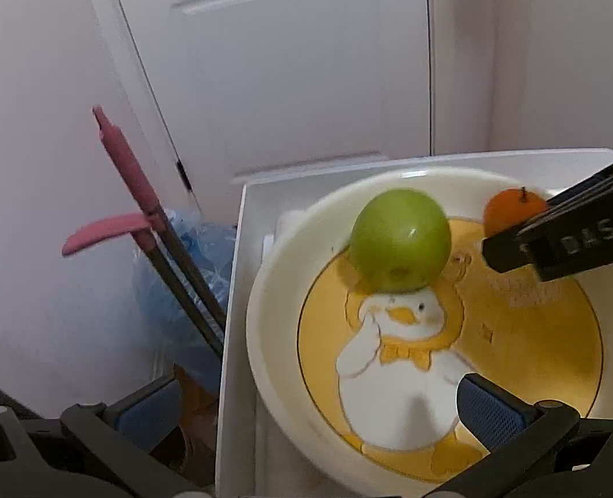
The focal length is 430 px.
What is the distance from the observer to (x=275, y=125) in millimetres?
1196

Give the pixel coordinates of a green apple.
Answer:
(401, 248)

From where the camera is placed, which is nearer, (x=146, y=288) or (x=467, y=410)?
(x=467, y=410)

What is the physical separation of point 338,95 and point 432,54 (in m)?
0.28

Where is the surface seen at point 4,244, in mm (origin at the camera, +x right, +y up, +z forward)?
(-490, 18, 572)

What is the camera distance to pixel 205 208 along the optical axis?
1399 mm

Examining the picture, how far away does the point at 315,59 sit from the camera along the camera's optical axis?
1.06m

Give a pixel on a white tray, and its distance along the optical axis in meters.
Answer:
(239, 320), 0.202 meters

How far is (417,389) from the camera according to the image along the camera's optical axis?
19.2 cm

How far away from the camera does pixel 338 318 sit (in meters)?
0.23

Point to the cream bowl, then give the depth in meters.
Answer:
[267,286], 0.213 meters

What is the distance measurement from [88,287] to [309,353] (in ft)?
2.46

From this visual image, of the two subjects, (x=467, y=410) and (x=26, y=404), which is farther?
(x=26, y=404)

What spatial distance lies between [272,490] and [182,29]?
3.586 feet

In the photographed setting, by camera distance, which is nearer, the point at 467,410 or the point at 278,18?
the point at 467,410

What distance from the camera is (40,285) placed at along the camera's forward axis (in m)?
0.66

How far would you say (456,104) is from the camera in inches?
45.52

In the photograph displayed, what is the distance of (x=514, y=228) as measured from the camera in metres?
0.17

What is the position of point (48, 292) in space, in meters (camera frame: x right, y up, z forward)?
(-0.469, -0.070, 0.678)

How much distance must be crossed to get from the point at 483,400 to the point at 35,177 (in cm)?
80.7
